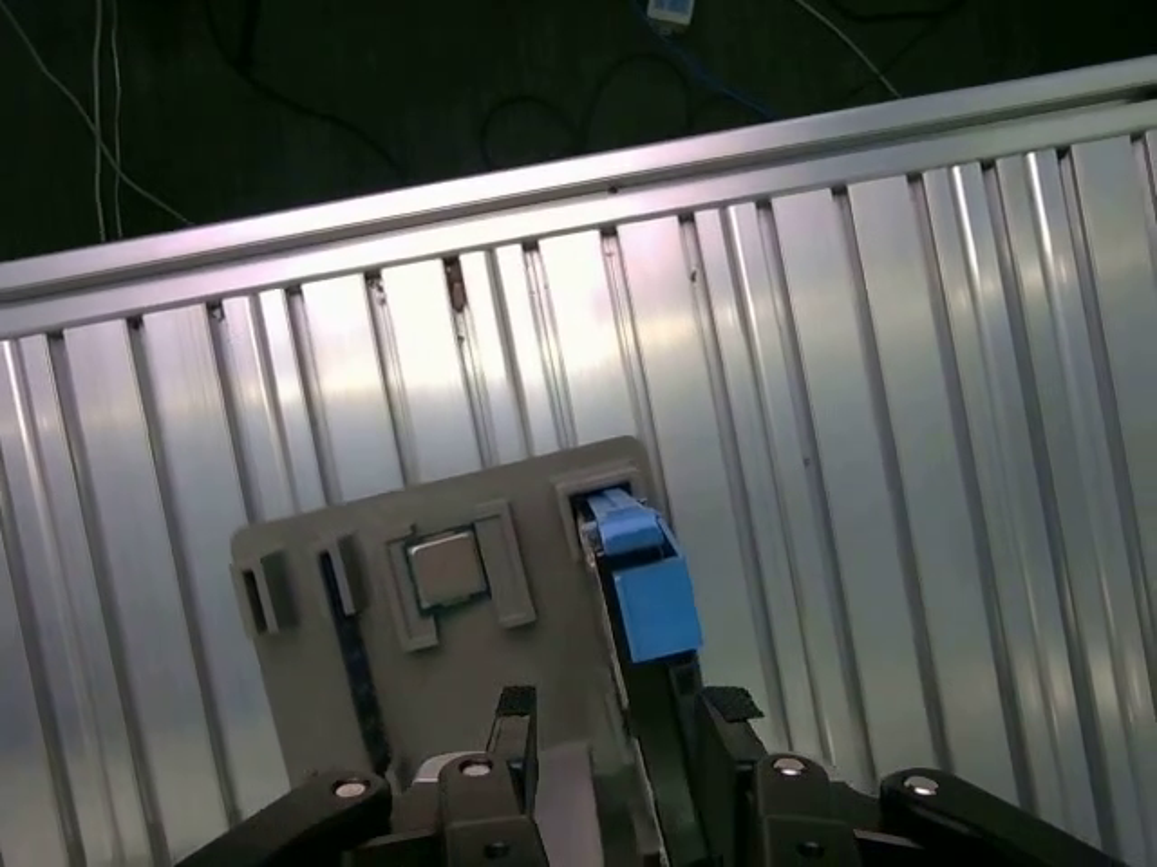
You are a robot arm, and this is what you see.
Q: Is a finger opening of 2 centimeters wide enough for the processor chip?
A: nope
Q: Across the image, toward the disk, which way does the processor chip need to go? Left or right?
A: right
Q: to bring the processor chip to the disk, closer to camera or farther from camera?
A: closer
